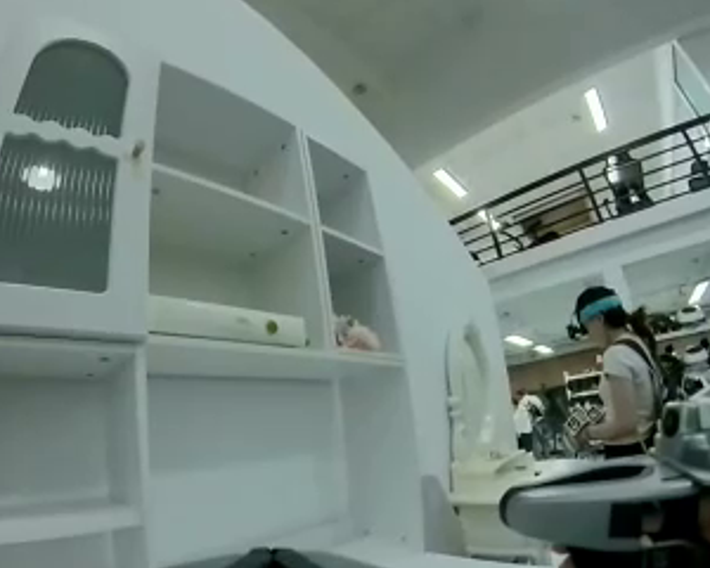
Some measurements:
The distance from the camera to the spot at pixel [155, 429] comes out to 23.6 inches.
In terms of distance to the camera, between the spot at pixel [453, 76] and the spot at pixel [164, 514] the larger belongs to the spot at pixel [453, 76].
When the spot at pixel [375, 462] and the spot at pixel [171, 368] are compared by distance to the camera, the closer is the spot at pixel [171, 368].
